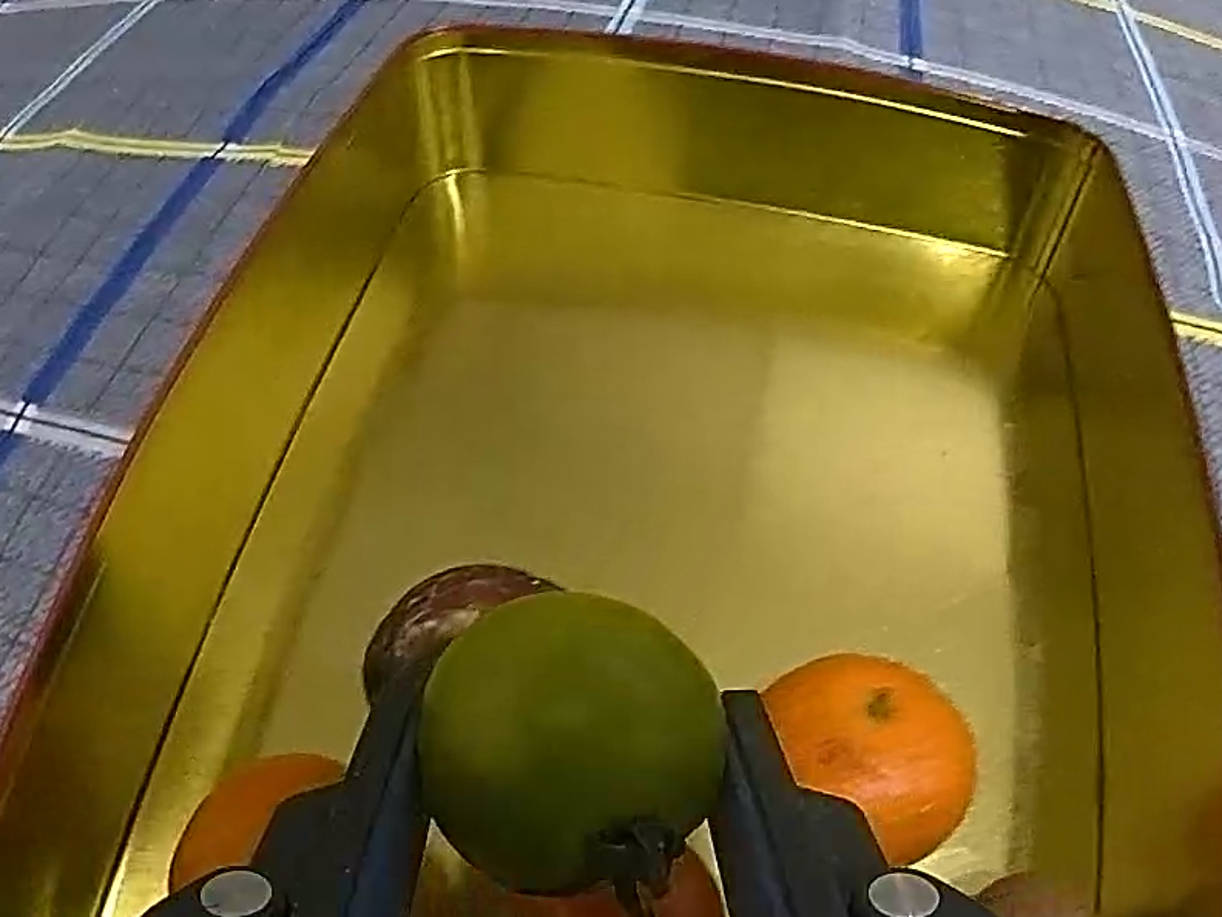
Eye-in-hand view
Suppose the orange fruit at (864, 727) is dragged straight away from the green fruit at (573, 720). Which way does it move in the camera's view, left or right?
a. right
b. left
a.
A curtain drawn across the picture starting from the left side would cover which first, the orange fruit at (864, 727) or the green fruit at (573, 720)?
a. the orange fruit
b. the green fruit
b.
